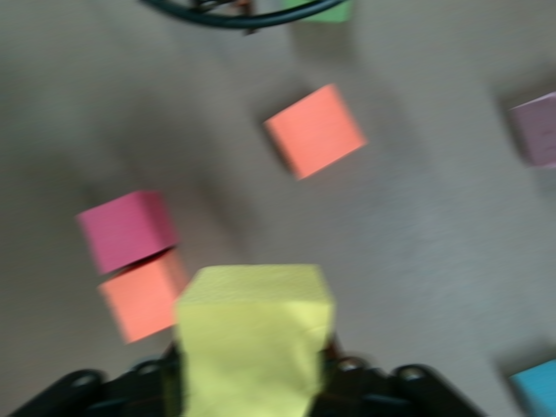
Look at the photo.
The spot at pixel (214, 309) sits 12.0 cm from the camera.
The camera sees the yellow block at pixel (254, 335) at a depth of 12.1 cm.
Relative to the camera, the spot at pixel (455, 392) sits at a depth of 9.8 cm.
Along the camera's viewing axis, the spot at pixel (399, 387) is 10.5 cm out.
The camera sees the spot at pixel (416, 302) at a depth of 35.5 cm.
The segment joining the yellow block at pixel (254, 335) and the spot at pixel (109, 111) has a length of 33.3 cm.
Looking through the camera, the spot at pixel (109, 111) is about 36.1 cm away.
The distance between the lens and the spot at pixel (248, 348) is 12.1 cm.
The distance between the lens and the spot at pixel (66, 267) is 38.2 cm.
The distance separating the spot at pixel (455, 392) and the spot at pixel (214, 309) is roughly 8.1 cm.
